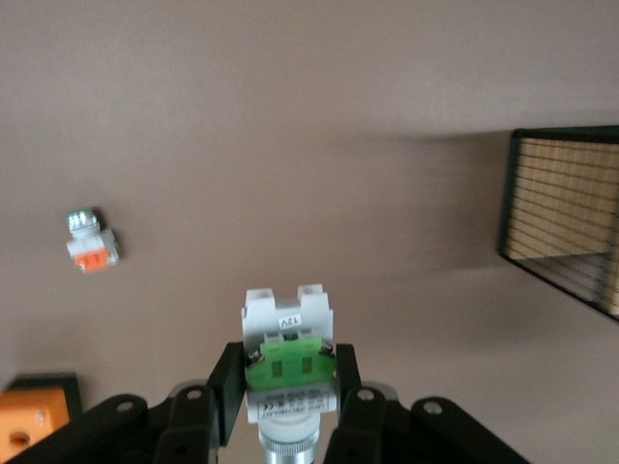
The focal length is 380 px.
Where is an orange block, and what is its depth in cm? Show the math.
Pixel: (92, 246)
Edge pixels: (81, 210), (100, 269)
Apparent size = √((100 − 81)² + (269 − 210)²) = 62 px
True size ≈ 6.5 cm
Depth = focal length × true size / apparent size = 380 × 6.5 / 62 = 39.8 cm
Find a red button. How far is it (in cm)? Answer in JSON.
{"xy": [289, 362], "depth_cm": 14.6}
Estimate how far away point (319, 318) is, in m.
0.15
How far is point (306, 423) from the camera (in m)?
0.16
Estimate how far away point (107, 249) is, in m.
0.40
